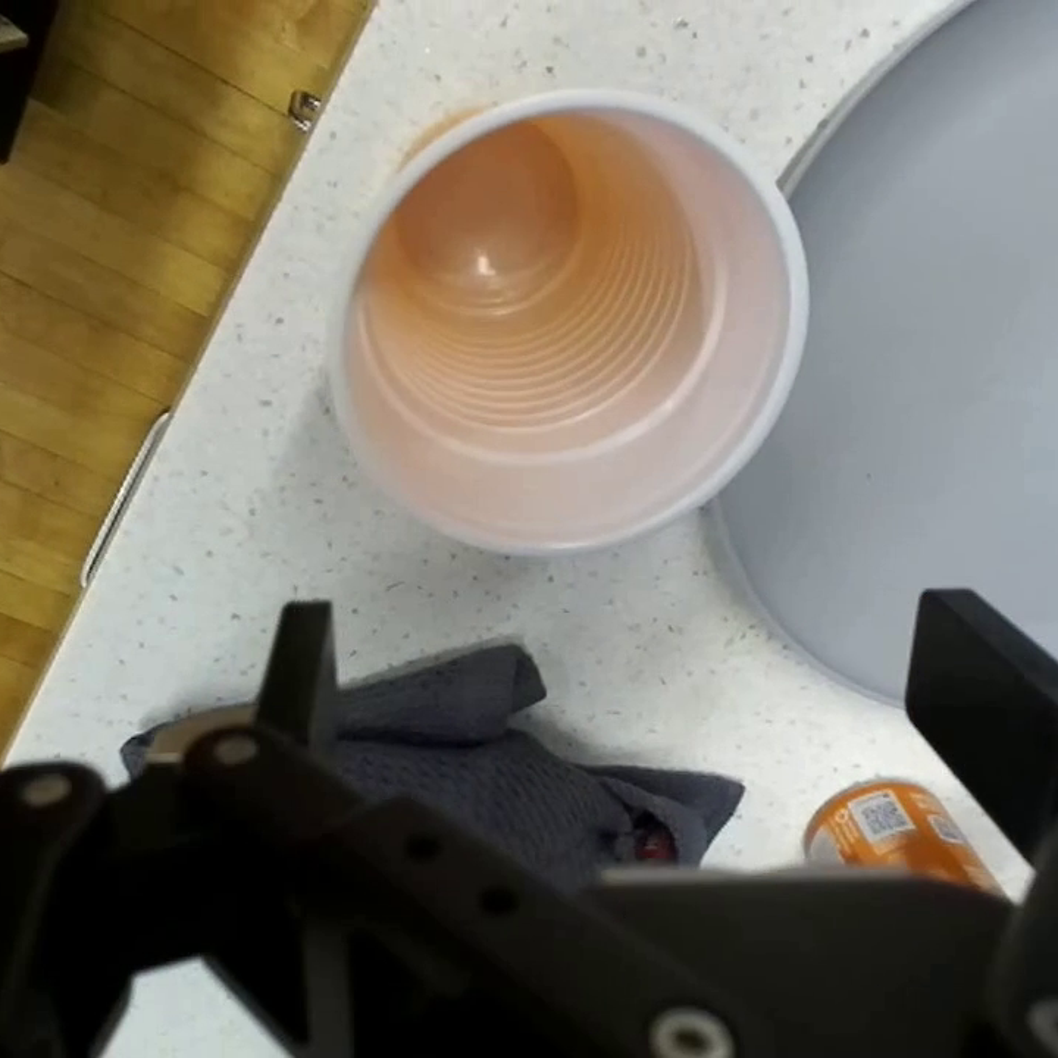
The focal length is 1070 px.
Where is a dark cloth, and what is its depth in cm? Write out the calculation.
Pixel: (485, 770)
Edge pixels: (360, 682), (711, 845)
Size in pixels = √((711 - 360)² + (845 - 682)²) = 387 px
True size ≈ 13.4 cm
Depth = focal length · true size / size in pixels = 1070 · 13.4 / 387 = 37.0 cm
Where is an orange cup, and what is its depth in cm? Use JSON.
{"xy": [566, 325], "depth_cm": 29.6}
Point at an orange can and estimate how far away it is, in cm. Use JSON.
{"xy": [897, 829], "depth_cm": 40.0}
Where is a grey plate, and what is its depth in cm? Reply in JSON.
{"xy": [1016, 325], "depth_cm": 33.6}
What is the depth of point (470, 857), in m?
0.087
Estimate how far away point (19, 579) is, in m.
1.347
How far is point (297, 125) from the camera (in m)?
1.136
